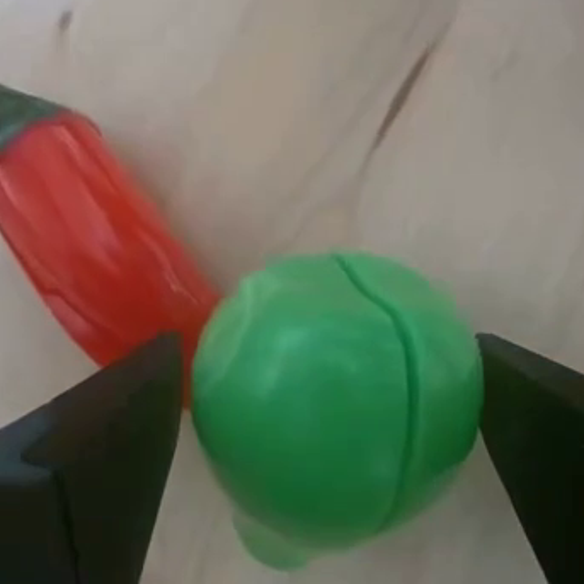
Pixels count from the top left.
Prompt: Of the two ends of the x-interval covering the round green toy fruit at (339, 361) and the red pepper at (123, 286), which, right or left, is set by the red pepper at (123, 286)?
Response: left

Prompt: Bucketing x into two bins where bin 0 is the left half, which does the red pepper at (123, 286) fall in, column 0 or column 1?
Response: column 0

